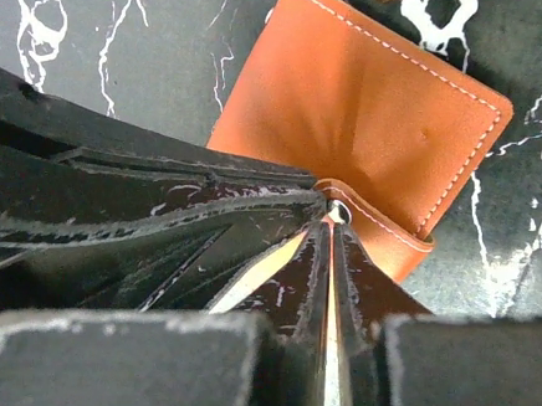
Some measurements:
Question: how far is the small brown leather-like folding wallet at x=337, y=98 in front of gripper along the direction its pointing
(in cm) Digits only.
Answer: 3.1

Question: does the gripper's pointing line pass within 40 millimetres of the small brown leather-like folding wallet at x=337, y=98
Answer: yep

